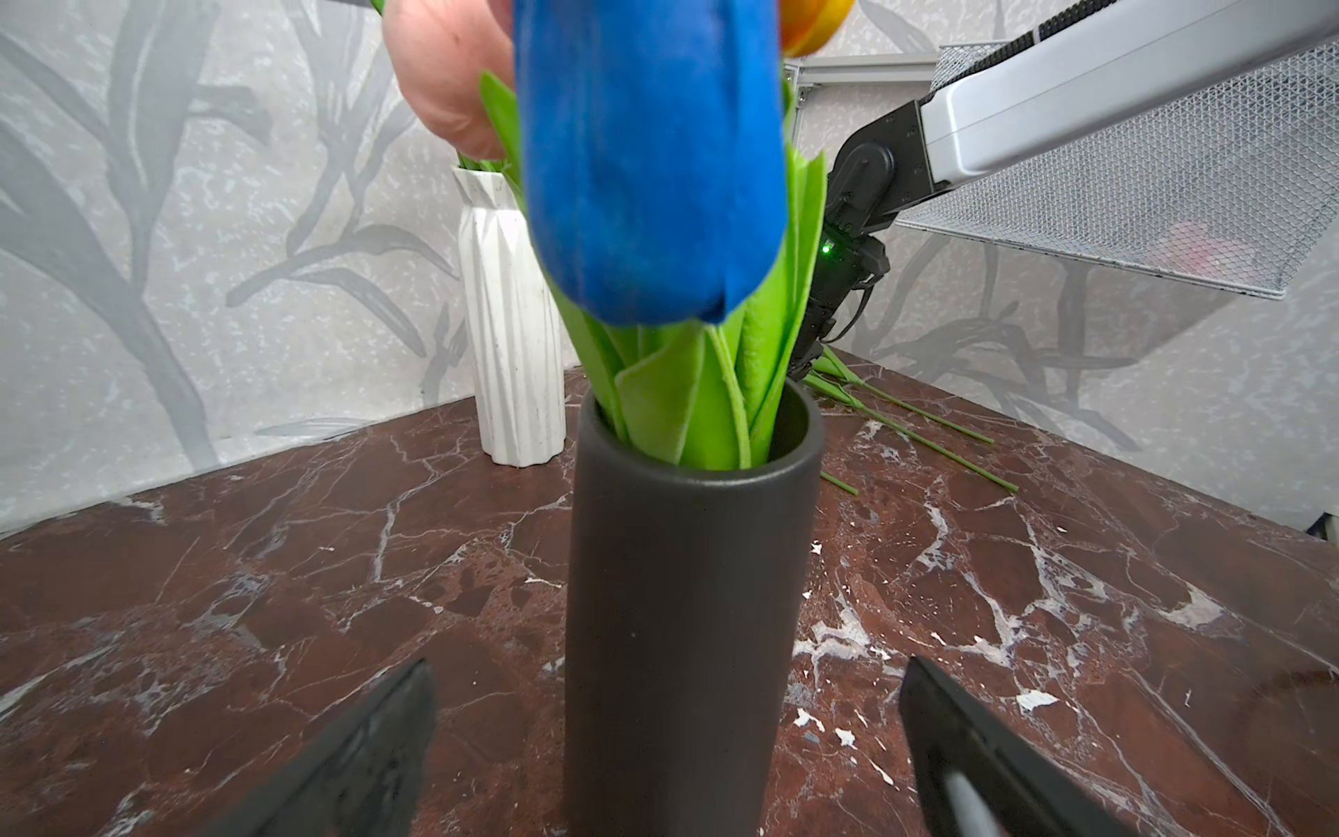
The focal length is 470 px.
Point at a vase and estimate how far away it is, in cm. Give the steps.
Location: (509, 300)
Edge pixels: (498, 173), (530, 464)
Span in the image = sqrt((530 - 498)^2 + (464 - 173)^2) = 293 px
Real span ≈ 23.7 cm
Depth = focal length * real span / span in the image = 470 * 23.7 / 293 = 38.0 cm
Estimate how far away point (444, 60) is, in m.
0.113
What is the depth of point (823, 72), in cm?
70.4
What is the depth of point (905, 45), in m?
0.645
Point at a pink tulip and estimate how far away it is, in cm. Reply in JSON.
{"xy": [448, 42], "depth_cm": 11.1}
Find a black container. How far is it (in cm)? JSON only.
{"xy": [690, 545], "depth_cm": 10.9}
